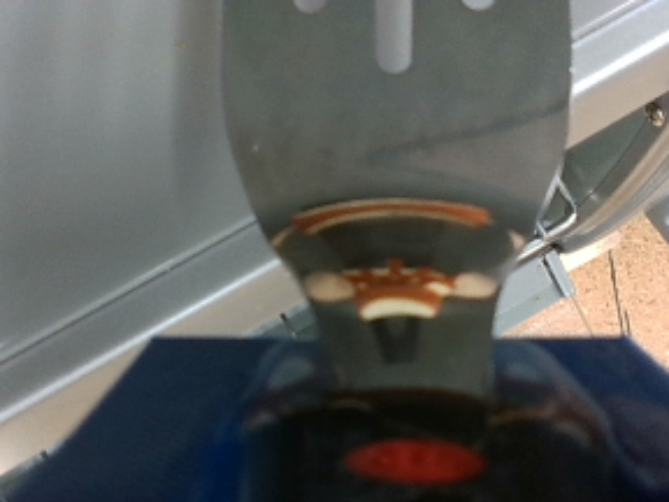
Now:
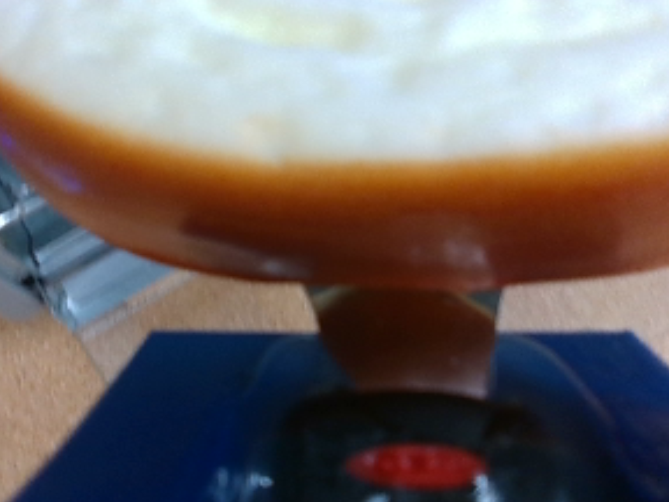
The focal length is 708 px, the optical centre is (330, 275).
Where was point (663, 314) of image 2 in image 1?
out of view
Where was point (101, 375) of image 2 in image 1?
out of view
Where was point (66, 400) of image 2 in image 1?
out of view
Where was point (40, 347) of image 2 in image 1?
out of view
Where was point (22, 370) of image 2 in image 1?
out of view
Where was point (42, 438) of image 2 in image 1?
out of view
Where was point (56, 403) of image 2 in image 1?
out of view
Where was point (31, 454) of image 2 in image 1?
out of view
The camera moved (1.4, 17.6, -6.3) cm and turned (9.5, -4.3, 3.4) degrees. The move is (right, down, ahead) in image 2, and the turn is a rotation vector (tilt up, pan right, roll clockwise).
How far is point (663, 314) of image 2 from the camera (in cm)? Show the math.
Same point in image 1: out of view, so can't triangulate
Estimated depth ≈ 39.1 cm
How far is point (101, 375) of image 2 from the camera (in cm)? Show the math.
Same point in image 1: out of view, so can't triangulate
Estimated depth ≈ 39.5 cm
